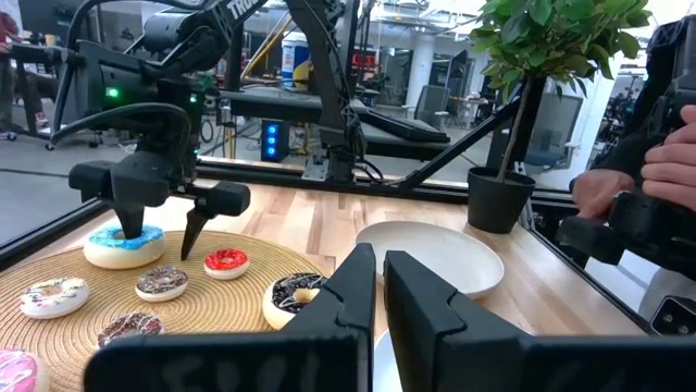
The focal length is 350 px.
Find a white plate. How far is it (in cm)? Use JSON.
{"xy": [452, 254], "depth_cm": 55.5}
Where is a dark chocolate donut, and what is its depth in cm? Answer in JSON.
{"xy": [300, 281], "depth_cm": 37.4}
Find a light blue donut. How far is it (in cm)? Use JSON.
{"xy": [102, 239], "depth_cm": 42.8}
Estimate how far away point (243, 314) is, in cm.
37.4
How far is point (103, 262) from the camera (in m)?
0.414
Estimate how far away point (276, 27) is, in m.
1.951
